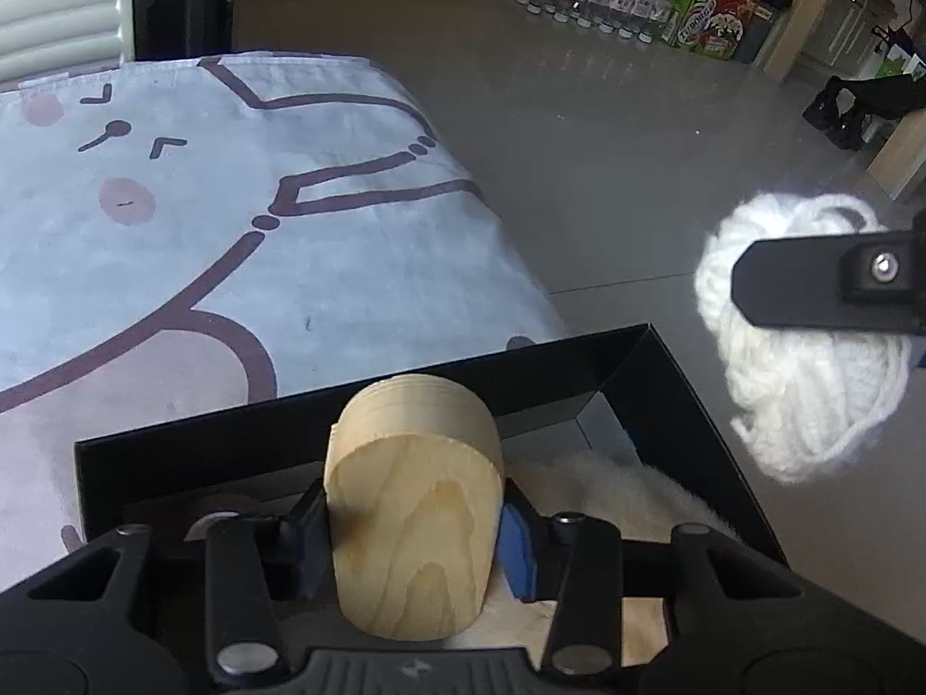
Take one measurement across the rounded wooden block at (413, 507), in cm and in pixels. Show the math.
Actual span ≈ 4.1 cm
Opposite edges: (328, 507), (501, 507)
Apparent span = 501 - 328 = 173 px
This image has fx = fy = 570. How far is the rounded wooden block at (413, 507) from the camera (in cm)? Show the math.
Depth = focal length * actual span / apparent span = 570 * 4.1 / 173 = 13.5 cm
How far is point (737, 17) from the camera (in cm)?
115.9
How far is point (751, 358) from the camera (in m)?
0.108
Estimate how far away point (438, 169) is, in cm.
34.2
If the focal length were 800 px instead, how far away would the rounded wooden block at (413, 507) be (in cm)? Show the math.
Depth = focal length * actual span / apparent span = 800 * 4.1 / 173 = 19.0 cm
